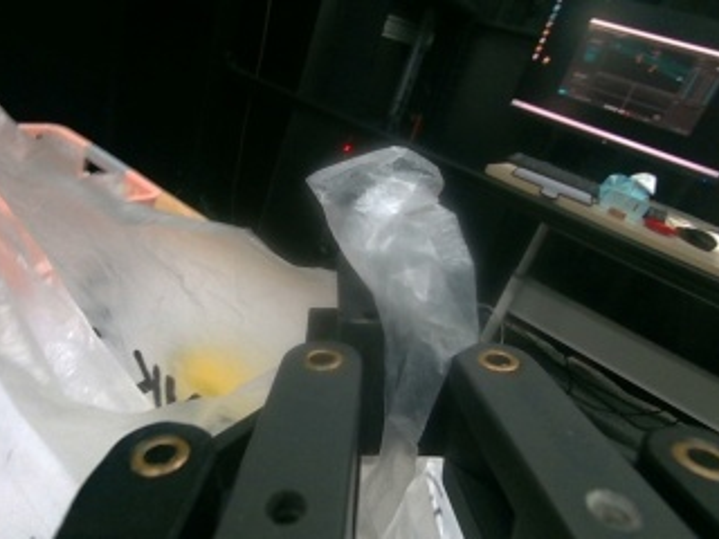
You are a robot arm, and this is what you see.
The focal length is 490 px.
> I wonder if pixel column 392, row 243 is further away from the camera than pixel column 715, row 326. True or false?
False.
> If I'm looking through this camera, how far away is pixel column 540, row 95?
About 4.9ft.
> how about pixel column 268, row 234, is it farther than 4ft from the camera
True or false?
True.
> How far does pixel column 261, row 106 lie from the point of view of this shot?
About 5.0ft.
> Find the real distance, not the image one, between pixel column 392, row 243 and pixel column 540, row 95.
About 5.3ft.
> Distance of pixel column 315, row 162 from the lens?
About 5.5ft.
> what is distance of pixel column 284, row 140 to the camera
About 5.1ft.
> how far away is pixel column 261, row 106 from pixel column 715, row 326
About 4.9ft.
